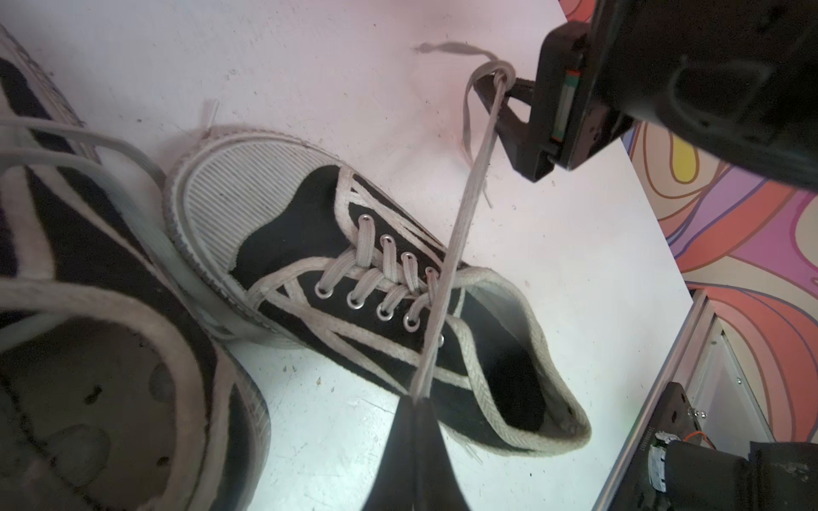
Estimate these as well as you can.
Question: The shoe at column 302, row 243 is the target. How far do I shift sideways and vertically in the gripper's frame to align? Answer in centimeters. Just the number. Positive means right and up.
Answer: (-5.6, 2.4)

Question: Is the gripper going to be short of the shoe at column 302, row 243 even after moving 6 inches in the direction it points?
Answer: no

